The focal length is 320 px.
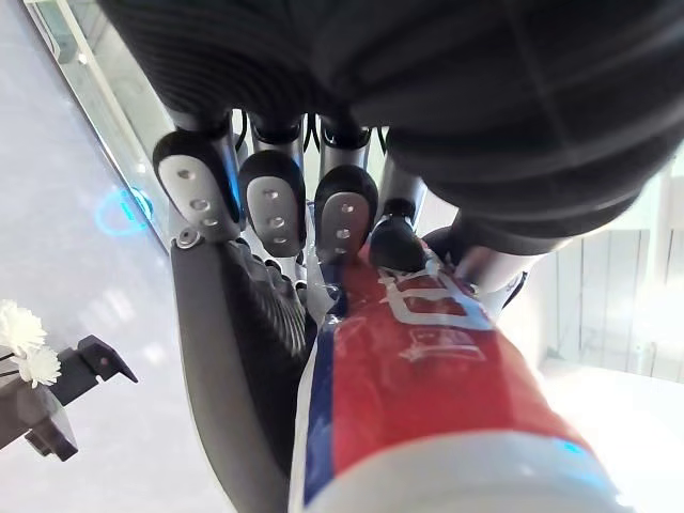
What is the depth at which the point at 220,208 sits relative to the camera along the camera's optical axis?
98mm

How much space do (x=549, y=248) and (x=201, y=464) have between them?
1.871 feet

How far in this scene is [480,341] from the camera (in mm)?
72

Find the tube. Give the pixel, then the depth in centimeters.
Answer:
(428, 385), 6.4 centimeters

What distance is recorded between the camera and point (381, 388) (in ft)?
0.214

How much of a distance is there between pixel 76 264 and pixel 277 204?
38.7cm

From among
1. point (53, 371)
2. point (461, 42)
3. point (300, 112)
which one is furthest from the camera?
point (53, 371)

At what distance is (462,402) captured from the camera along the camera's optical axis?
6.0 cm

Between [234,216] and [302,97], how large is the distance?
0.049m

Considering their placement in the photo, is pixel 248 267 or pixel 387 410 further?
pixel 248 267

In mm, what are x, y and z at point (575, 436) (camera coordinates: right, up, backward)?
(43, -33, -61)

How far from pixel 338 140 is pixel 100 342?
37.3 cm

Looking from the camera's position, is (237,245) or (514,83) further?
(237,245)

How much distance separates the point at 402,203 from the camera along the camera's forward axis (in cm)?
12.9

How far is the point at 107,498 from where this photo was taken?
396 mm

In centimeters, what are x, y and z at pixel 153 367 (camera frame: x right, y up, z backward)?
(-26.1, -13.6, -42.7)

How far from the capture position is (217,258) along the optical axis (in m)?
0.107

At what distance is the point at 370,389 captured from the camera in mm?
66
